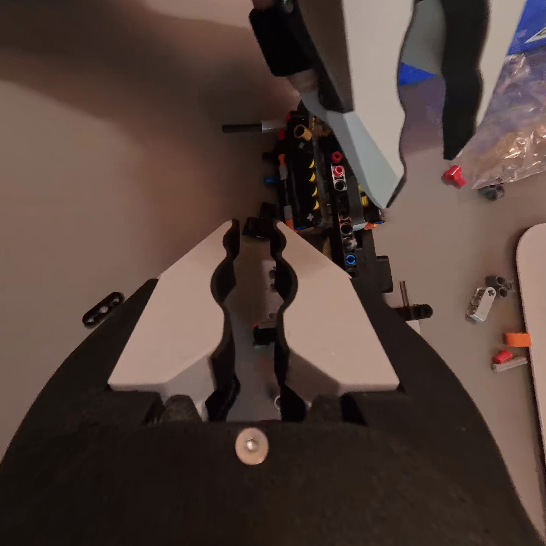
Input: camera to the spot at (333, 372) distance pls
Output: Approximately 6.9 cm.
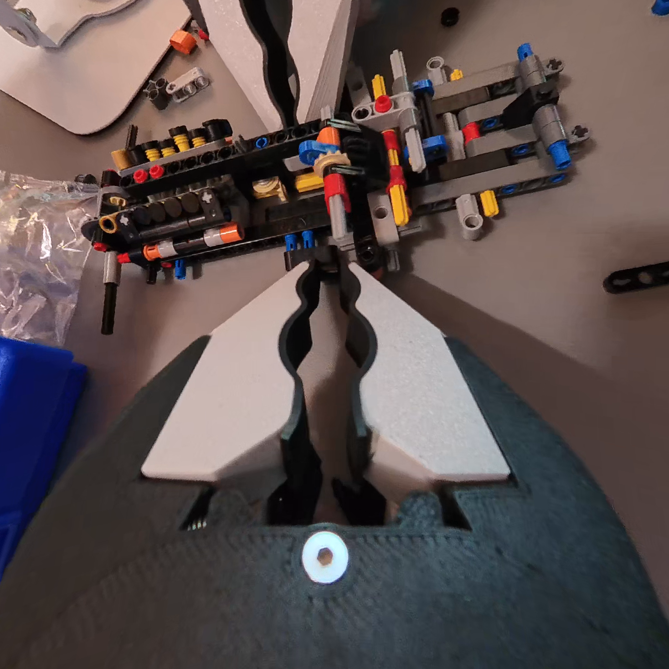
Input: camera to the spot at (561, 217) distance pls
Output: Approximately 13.7 cm.
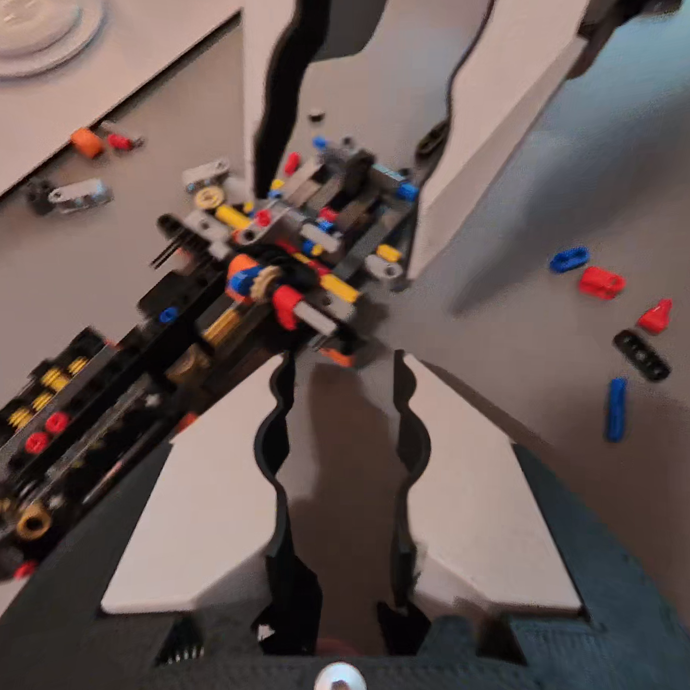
Input: camera to the spot at (487, 362) distance pls
Output: Approximately 16.9 cm.
